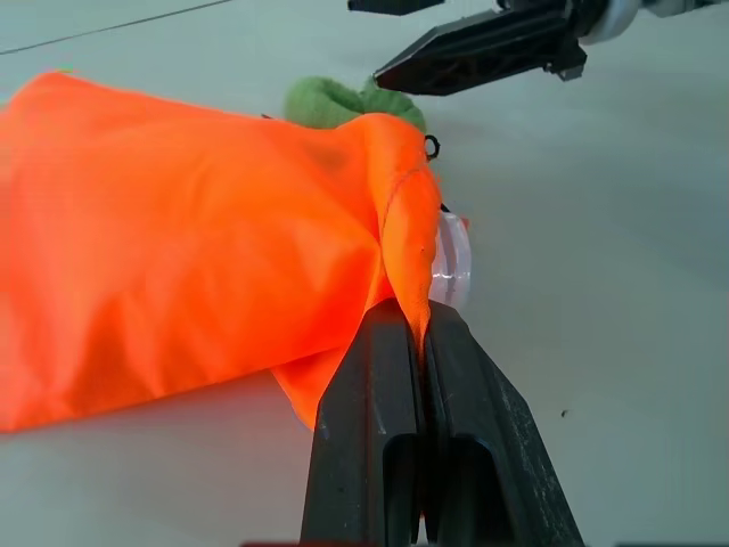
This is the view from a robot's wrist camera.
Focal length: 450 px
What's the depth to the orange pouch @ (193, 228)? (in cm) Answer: 12.2
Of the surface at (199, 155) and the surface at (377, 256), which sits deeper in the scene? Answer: surface at (199, 155)
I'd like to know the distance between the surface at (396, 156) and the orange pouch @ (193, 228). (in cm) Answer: 5.8
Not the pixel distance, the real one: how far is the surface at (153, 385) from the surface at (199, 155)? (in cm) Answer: 6.9
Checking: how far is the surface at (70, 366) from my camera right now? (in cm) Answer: 12.3
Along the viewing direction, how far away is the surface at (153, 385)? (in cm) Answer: 12.5
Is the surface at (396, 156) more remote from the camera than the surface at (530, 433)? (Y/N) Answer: Y.
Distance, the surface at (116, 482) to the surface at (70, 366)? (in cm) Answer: 3.4
